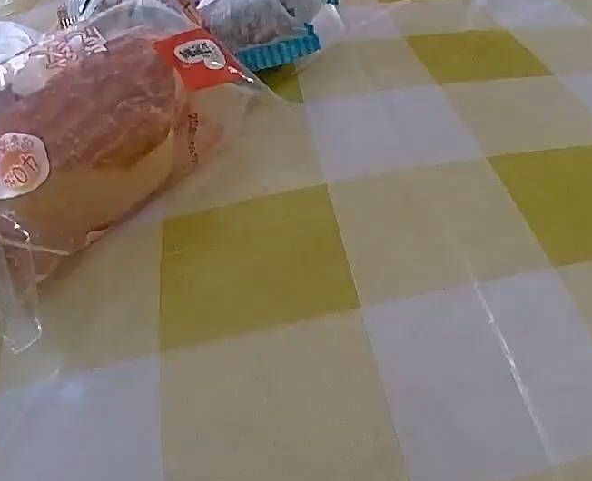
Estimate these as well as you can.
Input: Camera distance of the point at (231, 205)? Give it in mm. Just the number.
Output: 187
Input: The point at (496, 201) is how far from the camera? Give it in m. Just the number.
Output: 0.169
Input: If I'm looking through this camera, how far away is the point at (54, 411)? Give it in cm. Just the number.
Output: 13.9
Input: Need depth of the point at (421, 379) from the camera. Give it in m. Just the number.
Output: 0.128
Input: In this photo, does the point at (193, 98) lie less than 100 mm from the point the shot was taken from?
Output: No.
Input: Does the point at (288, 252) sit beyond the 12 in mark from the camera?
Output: No.
